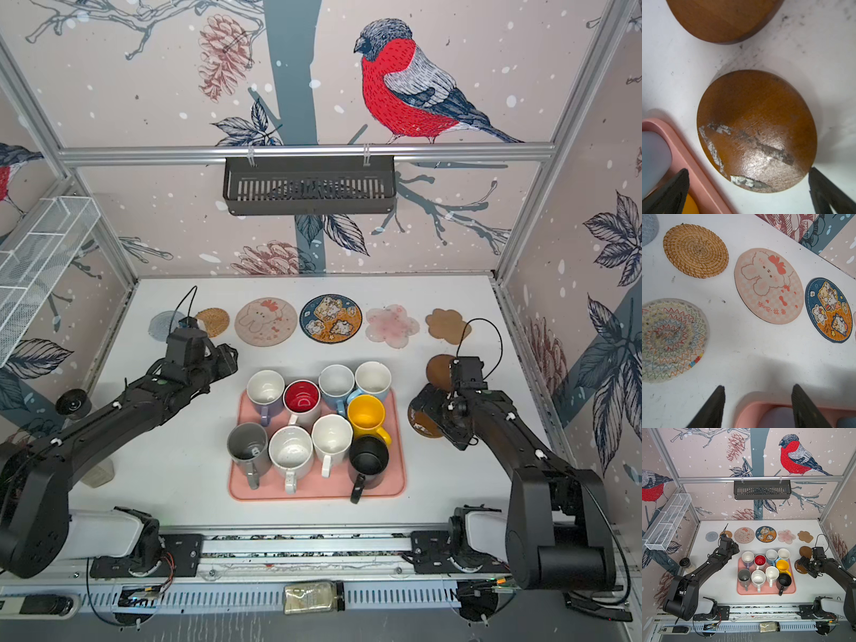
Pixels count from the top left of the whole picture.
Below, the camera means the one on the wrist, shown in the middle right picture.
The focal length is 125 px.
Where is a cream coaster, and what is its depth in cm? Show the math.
Pixel: (660, 340)
Endpoints: (642, 305), (680, 374)
Size in the image = sqrt((680 - 642)**2 + (374 - 305)**2) = 79 px
Real size ~ 10.2 cm
Depth = focal length * real size / size in the image = 125 * 10.2 / 79 = 16.1 cm
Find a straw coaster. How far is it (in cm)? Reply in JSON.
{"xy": [695, 250], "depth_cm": 22.7}
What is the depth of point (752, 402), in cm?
18.8
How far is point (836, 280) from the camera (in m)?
0.407
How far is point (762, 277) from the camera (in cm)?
27.8
